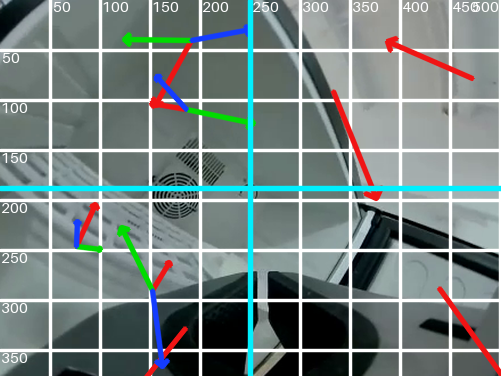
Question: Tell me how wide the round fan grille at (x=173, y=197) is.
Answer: 8.0 cm

